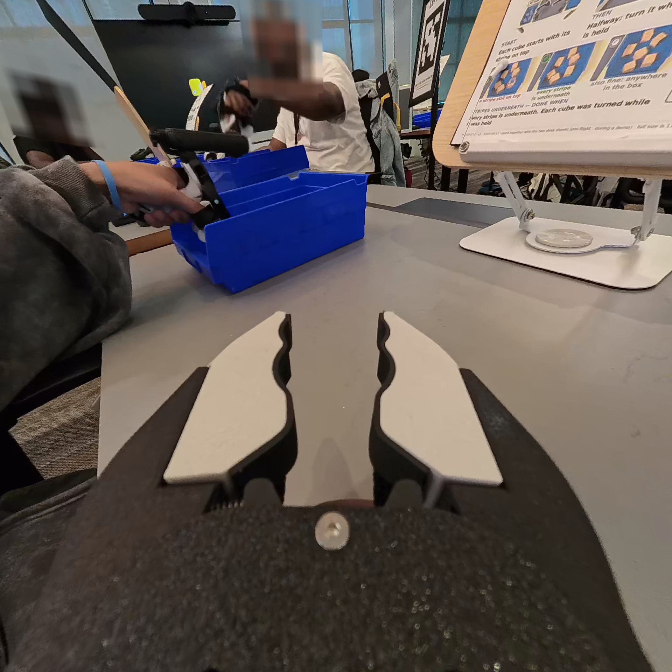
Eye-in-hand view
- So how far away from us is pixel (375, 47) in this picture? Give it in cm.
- Maybe 494.7 cm.
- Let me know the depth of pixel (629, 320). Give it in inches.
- Close to 10.2 in.
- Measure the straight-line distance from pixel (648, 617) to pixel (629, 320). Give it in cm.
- They're about 23.7 cm apart.
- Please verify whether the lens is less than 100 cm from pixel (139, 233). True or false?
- true
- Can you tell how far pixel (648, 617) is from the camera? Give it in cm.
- That's 11.8 cm.
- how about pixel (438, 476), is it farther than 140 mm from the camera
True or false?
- false
